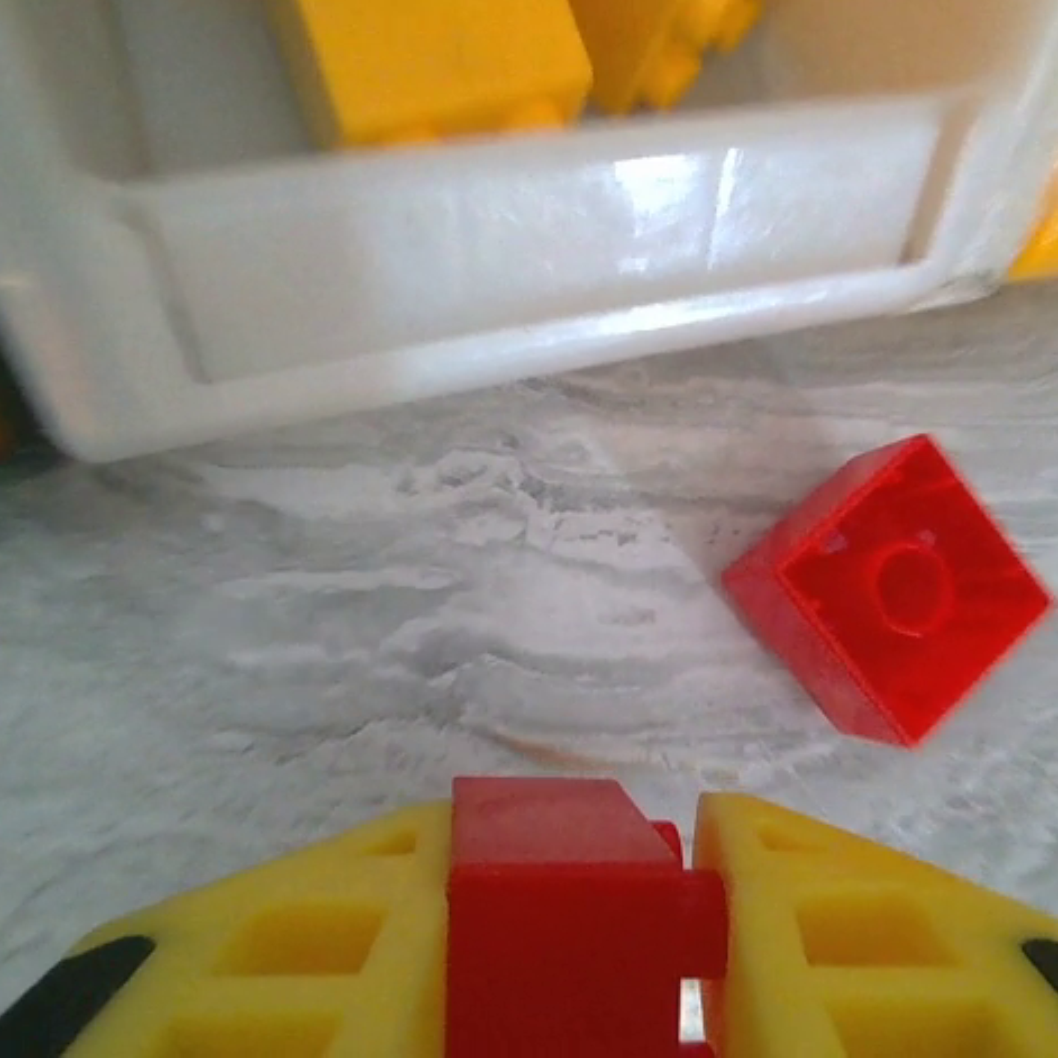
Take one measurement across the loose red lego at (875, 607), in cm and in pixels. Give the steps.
Real size ≈ 3.6 cm
Opposite edges: (797, 677), (985, 510)
Apparent size = √((985 − 797)² + (677 − 510)²) = 251 px
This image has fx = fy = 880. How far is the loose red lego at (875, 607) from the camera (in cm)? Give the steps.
Distance = focal length × real size ÷ apparent size = 880 × 3.6 ÷ 251 = 12.6 cm
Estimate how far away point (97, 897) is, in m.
0.115
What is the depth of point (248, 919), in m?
0.068
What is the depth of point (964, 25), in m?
0.104
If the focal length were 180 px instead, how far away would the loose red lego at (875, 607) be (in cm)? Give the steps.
Distance = focal length × real size ÷ apparent size = 180 × 3.6 ÷ 251 = 2.6 cm
